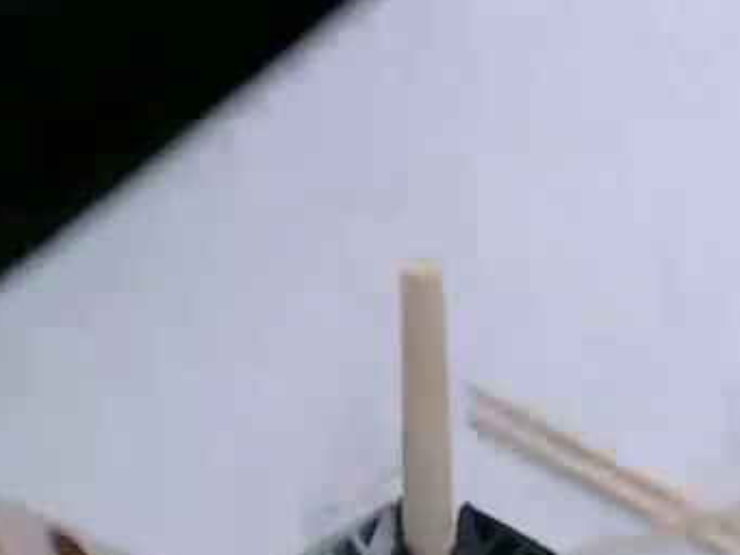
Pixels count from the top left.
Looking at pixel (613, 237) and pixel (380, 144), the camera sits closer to pixel (613, 237).
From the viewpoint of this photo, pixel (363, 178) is 458 mm away.
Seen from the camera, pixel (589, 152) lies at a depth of 419 mm.
